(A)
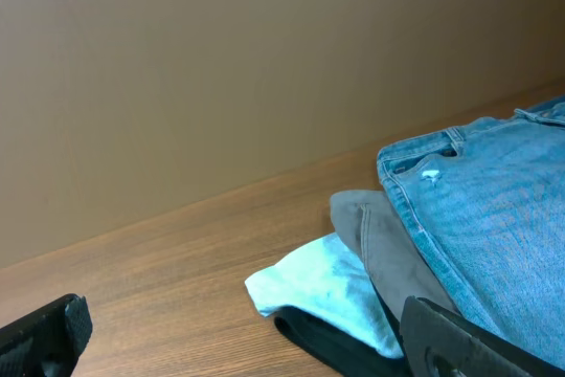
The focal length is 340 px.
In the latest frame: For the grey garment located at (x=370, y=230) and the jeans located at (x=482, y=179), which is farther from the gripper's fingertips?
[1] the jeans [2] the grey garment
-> [1] the jeans
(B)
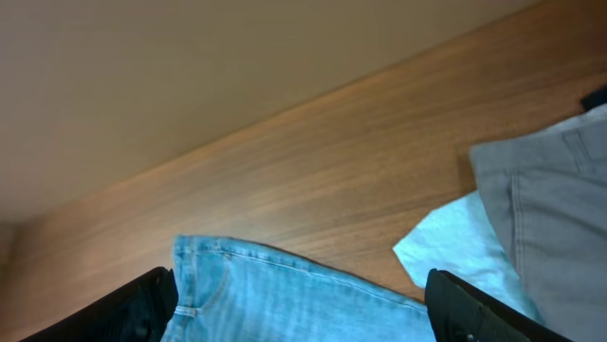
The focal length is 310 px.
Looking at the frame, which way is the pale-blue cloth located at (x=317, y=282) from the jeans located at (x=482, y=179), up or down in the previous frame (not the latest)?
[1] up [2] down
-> [2] down
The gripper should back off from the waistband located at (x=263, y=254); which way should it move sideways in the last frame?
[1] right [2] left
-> [1] right
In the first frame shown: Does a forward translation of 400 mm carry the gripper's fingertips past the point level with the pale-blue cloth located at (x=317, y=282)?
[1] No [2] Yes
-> [2] Yes
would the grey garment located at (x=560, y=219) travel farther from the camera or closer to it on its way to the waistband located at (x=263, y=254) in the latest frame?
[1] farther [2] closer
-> [1] farther
